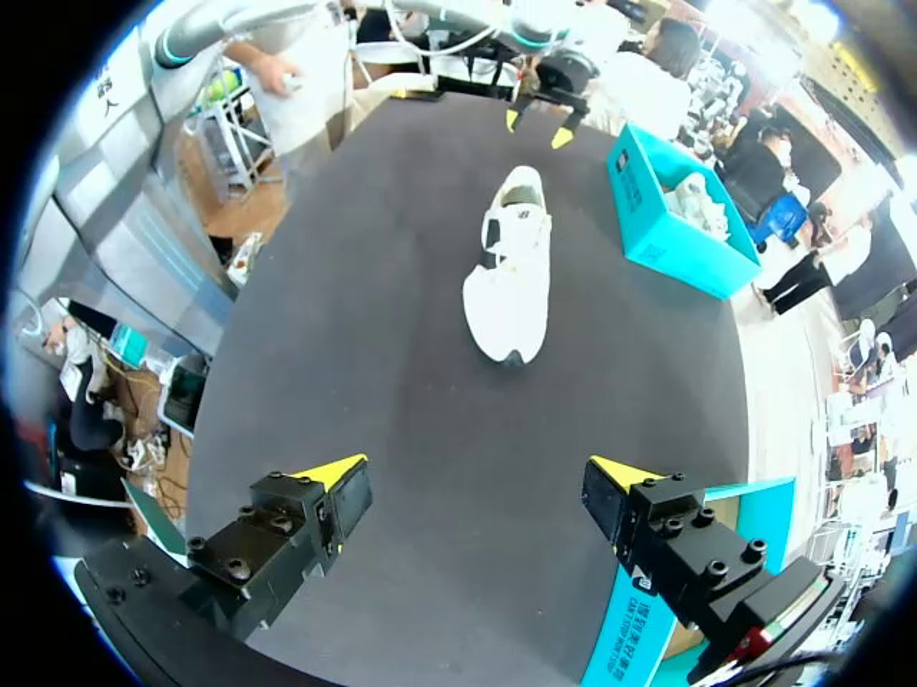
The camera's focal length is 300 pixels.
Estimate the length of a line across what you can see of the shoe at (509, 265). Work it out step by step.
True span ~ 9.7 cm
Edge pixels: (476, 265), (550, 267)
Span in the image = sqrt((550 - 476)**2 + (267 - 265)**2) = 74 px
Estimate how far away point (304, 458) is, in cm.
31.6
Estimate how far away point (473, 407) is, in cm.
37.1
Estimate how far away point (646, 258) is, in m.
0.484
